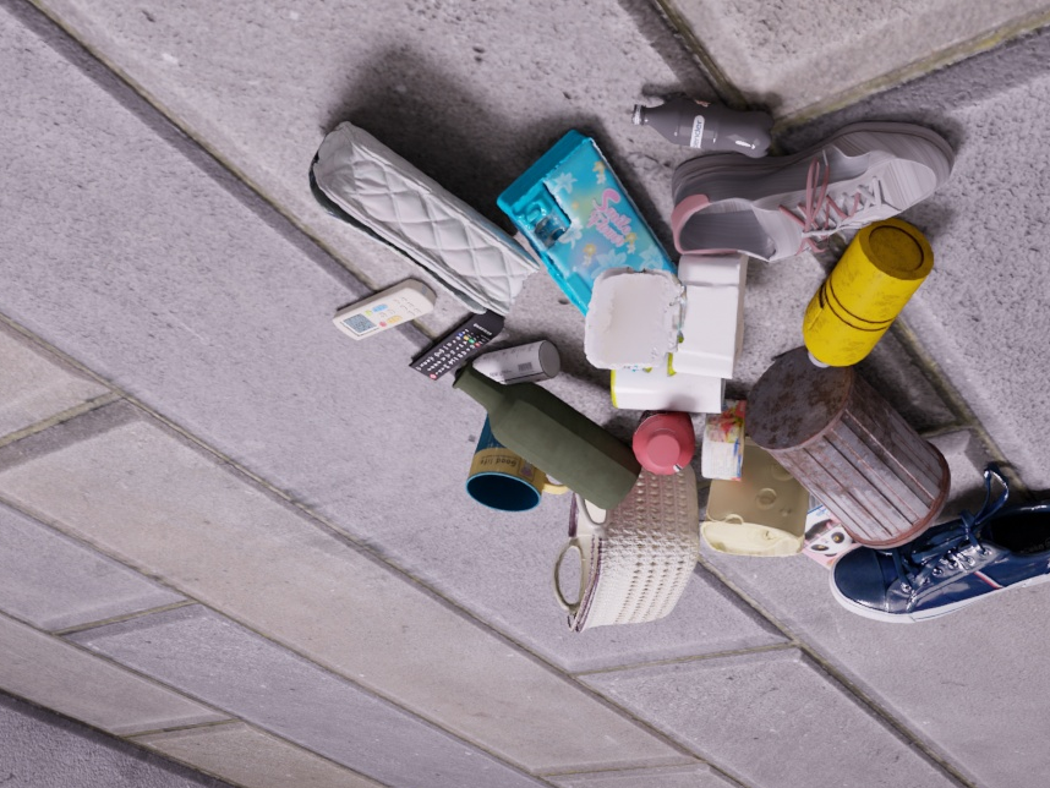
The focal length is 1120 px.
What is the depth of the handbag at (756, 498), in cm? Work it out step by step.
Edges: (747, 439), (747, 556)
Real span ~ 12.9 cm
Span in the image = 556 - 439 = 117 px
Depth = focal length * real span / span in the image = 1120 * 12.9 / 117 = 123.5 cm
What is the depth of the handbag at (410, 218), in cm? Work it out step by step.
Edges: (318, 148), (520, 293)
Real span ~ 21.0 cm
Span in the image = sqrt((520 - 318)**2 + (293 - 148)**2) = 249 px
Depth = focal length * real span / span in the image = 1120 * 21.0 / 249 = 94.5 cm
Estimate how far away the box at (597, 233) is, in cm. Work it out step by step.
Edges: (574, 129), (672, 277)
Real span ~ 15.5 cm
Span in the image = sqrt((672 - 574)**2 + (277 - 129)**2) = 178 px
Depth = focal length * real span / span in the image = 1120 * 15.5 / 178 = 97.5 cm
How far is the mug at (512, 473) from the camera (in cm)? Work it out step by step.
Edges: (484, 422), (567, 492)
Real span ~ 12.0 cm
Span in the image = sqrt((567 - 484)**2 + (492 - 422)**2) = 109 px
Depth = focal length * real span / span in the image = 1120 * 12.0 / 109 = 123.3 cm
